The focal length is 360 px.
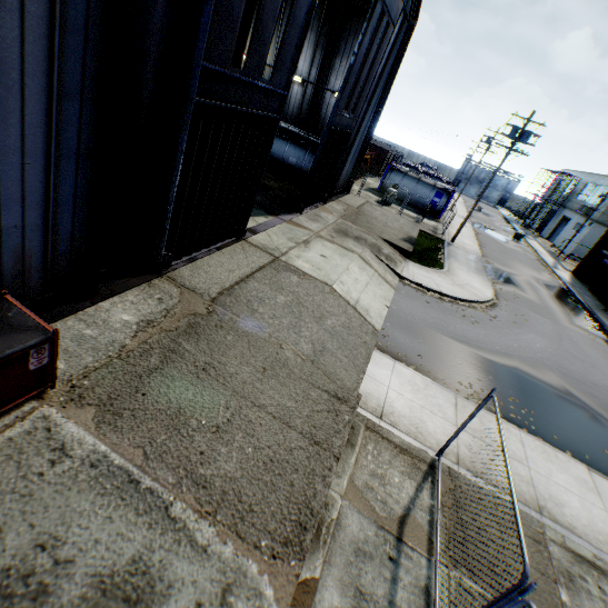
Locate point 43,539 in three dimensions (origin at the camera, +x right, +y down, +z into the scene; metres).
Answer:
(-3.03, 2.72, 4.15)

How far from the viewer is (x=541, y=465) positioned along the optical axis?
9624mm

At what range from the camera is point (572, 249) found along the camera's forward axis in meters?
43.9

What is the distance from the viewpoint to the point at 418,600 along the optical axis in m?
5.76

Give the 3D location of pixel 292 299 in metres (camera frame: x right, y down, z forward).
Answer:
(-0.36, -0.16, 10.82)

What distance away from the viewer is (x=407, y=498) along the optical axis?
7199mm

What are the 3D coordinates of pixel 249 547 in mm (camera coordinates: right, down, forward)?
(-749, 3261, 4944)

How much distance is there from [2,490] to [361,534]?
529 centimetres

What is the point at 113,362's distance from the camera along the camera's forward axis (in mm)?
6483

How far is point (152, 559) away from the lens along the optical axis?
14.5 feet

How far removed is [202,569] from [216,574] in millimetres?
176

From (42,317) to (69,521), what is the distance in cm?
394

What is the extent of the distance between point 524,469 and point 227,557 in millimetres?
7825

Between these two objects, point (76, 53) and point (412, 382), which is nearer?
point (76, 53)

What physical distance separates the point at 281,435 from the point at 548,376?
1297 centimetres

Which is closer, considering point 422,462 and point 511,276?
point 422,462

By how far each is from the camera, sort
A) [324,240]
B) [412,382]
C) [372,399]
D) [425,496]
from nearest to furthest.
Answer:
1. [425,496]
2. [372,399]
3. [412,382]
4. [324,240]

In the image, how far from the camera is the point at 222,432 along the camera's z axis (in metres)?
6.19

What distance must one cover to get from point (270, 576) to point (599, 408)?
14758mm

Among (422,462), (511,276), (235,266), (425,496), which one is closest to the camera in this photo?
(425,496)

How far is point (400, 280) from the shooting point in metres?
17.7

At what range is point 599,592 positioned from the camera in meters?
7.16

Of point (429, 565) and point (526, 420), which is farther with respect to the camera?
point (526, 420)
